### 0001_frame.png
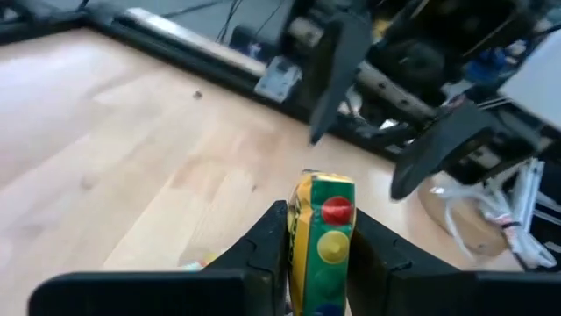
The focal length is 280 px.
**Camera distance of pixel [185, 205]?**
25.8 centimetres

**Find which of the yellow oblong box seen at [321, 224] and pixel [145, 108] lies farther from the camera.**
pixel [145, 108]

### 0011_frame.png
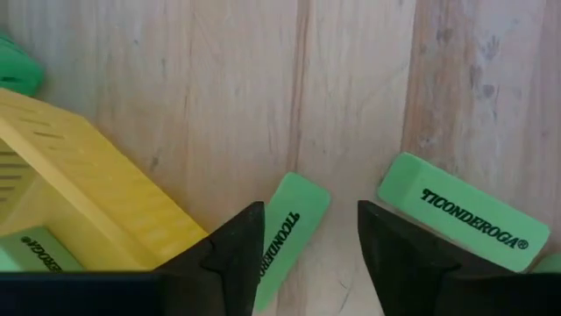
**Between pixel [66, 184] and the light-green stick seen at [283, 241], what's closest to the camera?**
pixel [66, 184]

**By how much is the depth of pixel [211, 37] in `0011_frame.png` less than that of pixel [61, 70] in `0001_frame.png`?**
20.8 centimetres

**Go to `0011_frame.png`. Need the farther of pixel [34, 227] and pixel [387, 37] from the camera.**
pixel [34, 227]

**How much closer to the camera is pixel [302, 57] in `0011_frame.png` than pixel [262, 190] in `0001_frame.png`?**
18.6 centimetres

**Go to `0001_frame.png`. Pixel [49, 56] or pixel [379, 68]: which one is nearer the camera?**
pixel [379, 68]

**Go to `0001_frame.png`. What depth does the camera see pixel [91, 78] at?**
34.7 centimetres

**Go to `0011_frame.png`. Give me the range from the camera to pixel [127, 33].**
13.4 centimetres

